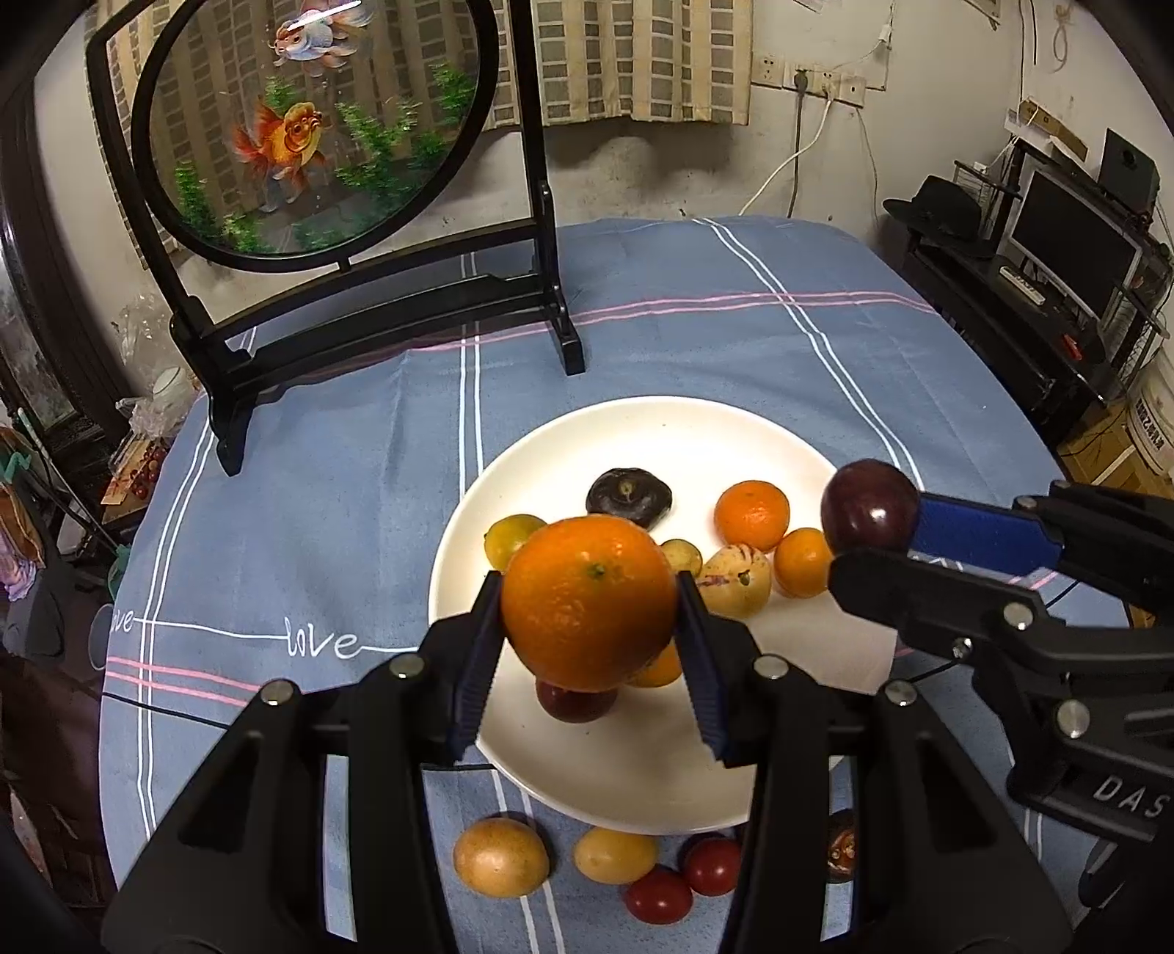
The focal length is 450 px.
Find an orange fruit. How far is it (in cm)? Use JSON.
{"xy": [588, 591], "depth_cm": 9.6}
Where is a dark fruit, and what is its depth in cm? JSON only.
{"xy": [870, 505], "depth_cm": 9.1}
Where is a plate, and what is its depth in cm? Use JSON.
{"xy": [637, 770], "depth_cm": 18.2}
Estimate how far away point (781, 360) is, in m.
0.347
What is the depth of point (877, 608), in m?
0.084
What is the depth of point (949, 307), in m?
0.781
